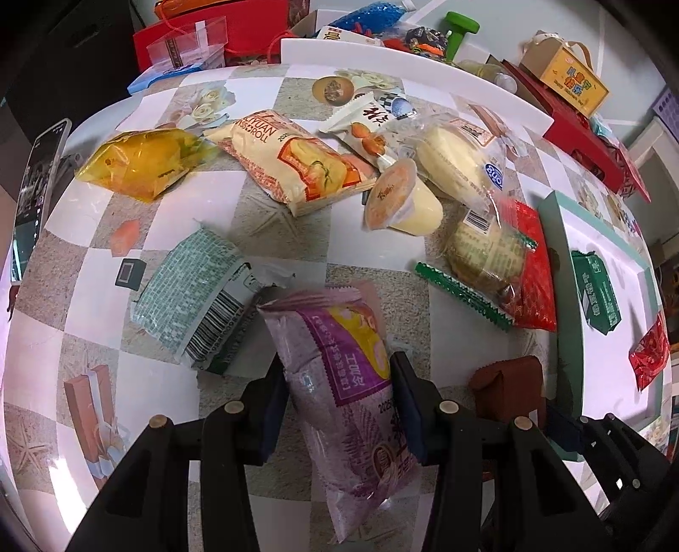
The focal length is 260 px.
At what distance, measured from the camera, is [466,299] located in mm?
138

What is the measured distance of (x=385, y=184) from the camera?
5.72 inches

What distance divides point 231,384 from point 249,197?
11.5cm

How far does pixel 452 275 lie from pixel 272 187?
0.411ft

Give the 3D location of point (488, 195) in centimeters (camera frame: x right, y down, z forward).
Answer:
(8.8, -5.7, 12.8)

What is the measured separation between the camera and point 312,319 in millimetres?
92

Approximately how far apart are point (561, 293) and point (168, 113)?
1.305 ft

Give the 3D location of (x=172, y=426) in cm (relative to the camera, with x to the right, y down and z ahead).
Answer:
(-5.4, 4.4, 6.5)

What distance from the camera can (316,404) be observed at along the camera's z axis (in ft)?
0.277

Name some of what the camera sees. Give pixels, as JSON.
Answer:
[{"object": "white tray", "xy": [565, 238]}]

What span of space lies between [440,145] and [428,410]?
14.4 cm

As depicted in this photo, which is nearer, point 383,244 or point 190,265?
point 190,265

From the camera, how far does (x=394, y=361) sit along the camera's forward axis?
0.353ft

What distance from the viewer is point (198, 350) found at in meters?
0.100

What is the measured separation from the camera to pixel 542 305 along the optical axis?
14.4 centimetres

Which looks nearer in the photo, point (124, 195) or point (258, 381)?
point (258, 381)

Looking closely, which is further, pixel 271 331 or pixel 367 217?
pixel 367 217

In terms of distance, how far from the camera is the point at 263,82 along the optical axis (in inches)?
7.49
